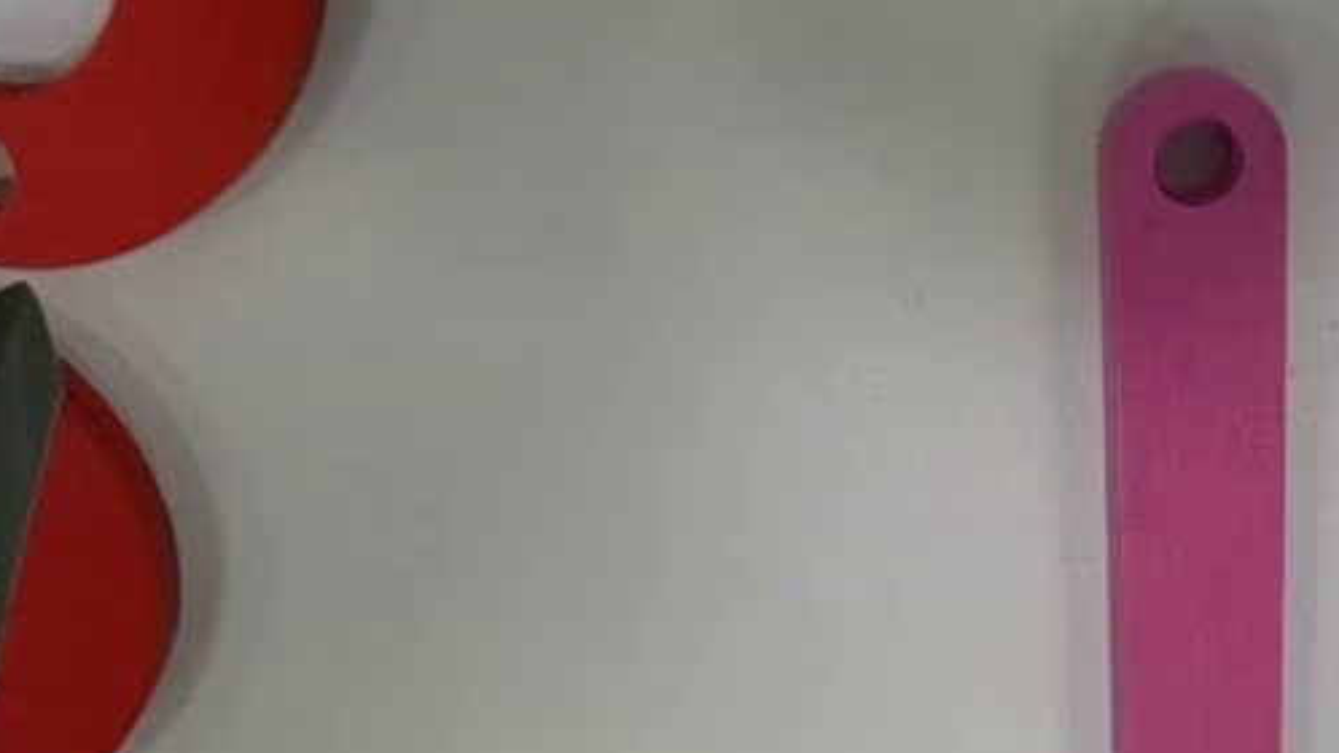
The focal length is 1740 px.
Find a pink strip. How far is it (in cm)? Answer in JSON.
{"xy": [1195, 576], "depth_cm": 19.2}
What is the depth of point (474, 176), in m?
0.19
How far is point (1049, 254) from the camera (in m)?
0.19
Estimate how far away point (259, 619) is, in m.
0.21
